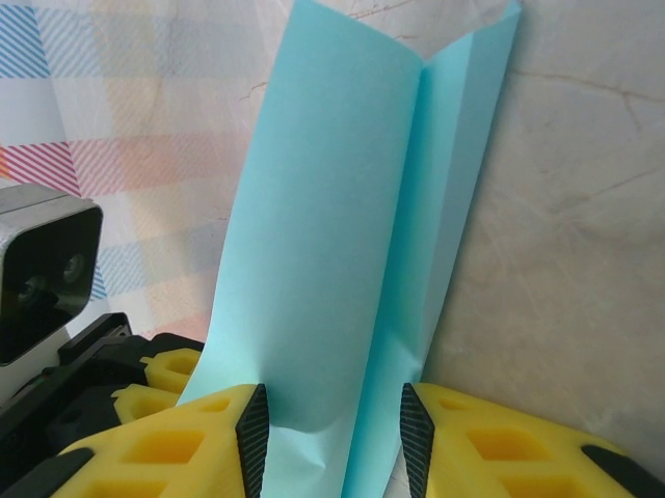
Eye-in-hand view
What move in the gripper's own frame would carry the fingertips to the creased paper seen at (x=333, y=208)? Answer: Left 0 millimetres, up 45 millimetres and forward 8 millimetres
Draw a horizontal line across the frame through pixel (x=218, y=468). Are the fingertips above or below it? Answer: Above
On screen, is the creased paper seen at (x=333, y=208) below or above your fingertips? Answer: Above
